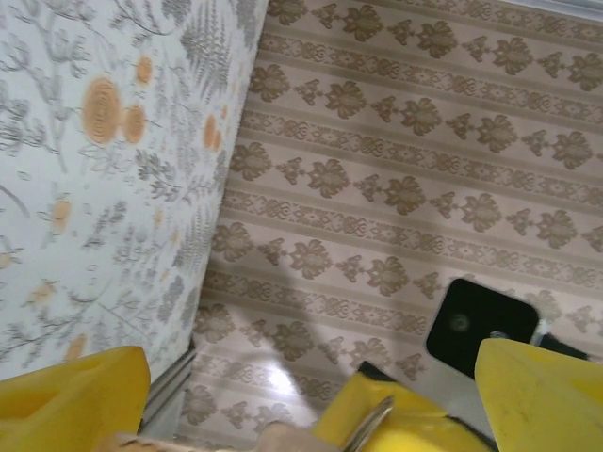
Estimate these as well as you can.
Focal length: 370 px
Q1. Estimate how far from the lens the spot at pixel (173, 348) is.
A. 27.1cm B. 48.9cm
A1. B.

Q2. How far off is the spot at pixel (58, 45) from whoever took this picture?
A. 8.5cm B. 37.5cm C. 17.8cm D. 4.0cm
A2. C.

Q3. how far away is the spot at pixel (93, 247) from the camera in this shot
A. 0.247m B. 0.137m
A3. A.

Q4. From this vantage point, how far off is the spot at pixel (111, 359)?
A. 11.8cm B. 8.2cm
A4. B.

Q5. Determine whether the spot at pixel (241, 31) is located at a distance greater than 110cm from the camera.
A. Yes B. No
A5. B.

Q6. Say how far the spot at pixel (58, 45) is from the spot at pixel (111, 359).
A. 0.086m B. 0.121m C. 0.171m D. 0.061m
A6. C.

